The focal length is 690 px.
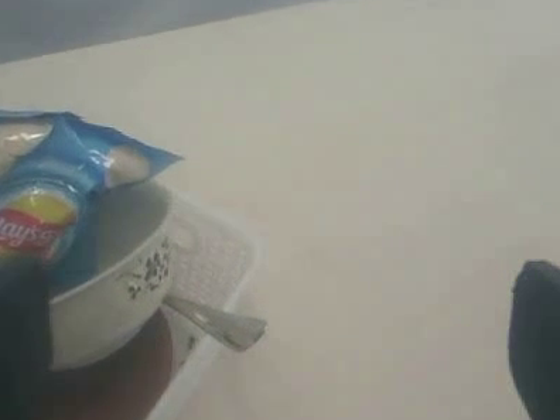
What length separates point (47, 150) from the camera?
334 millimetres

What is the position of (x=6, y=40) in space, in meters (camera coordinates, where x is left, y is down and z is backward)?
(0.294, -0.182, -0.741)

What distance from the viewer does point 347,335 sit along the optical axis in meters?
0.471

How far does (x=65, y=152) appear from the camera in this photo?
341 mm

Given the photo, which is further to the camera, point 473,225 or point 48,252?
point 473,225

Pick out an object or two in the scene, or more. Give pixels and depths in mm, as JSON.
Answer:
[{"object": "silver handle", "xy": [218, 321], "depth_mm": 358}]

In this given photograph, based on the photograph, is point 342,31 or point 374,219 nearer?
point 374,219

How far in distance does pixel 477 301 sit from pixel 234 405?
0.598ft

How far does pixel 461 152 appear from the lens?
1.915 ft

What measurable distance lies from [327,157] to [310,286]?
0.123 meters

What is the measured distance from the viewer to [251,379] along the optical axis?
1.469ft

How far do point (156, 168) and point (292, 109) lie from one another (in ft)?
0.765

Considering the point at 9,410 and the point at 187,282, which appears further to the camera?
the point at 187,282

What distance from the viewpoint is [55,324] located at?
0.319 m

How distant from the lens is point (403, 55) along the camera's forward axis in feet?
2.162

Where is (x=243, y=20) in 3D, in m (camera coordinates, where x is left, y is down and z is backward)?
(0.036, -0.186, -0.670)

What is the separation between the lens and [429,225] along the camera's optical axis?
20.98 inches

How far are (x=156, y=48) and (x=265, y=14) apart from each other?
120 mm
